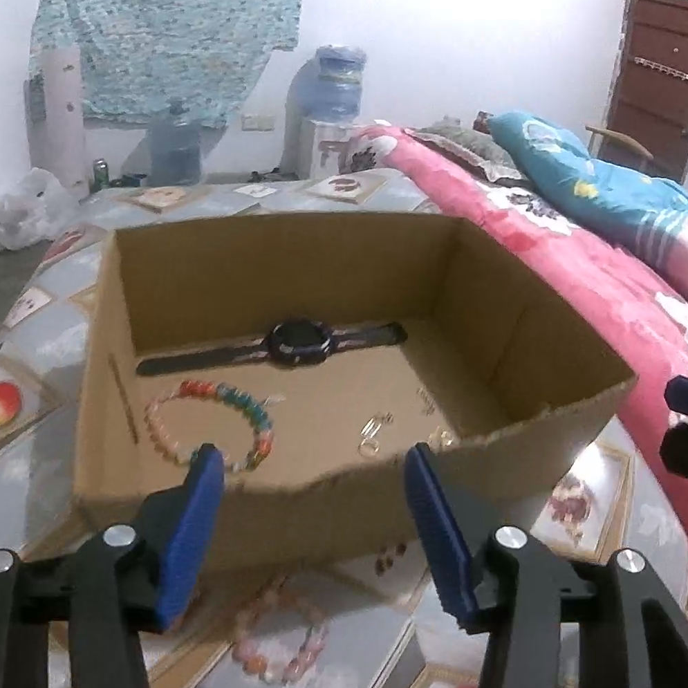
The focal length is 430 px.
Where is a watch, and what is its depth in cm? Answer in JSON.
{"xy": [294, 344], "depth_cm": 34.3}
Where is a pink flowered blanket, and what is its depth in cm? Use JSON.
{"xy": [663, 338], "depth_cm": 38.2}
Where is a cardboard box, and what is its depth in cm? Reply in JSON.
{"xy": [509, 366], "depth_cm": 31.9}
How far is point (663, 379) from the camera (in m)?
0.327
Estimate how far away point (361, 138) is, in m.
0.934
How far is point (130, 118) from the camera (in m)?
1.745
